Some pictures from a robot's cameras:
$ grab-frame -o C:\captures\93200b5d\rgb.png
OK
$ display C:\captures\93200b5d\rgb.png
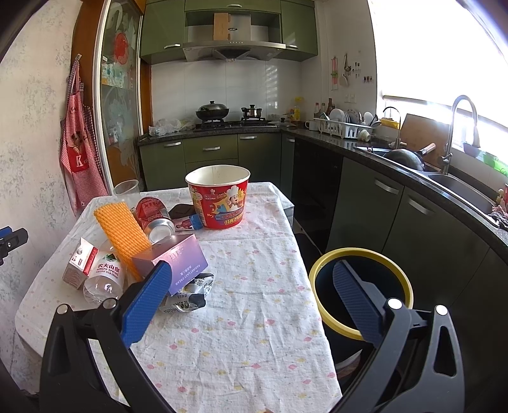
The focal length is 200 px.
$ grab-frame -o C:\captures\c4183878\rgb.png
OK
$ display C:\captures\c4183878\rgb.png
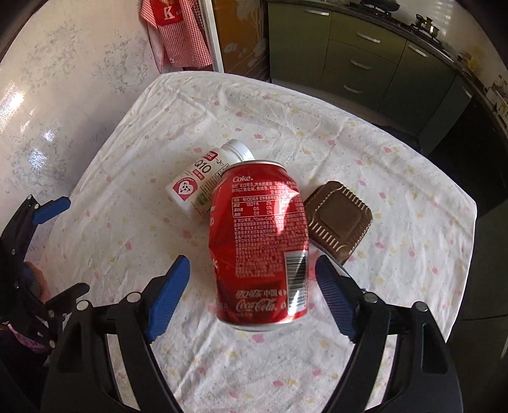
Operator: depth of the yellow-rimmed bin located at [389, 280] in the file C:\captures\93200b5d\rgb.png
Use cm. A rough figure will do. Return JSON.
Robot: {"estimate_cm": 34}
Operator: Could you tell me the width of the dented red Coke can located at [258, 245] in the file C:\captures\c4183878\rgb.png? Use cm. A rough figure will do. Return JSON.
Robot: {"estimate_cm": 6}
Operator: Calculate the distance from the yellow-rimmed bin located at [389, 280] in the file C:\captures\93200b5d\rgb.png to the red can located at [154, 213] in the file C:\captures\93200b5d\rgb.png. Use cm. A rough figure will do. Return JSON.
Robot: {"estimate_cm": 52}
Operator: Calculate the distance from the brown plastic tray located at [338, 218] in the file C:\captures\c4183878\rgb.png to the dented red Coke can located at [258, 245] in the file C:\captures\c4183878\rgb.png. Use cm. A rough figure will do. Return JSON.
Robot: {"estimate_cm": 8}
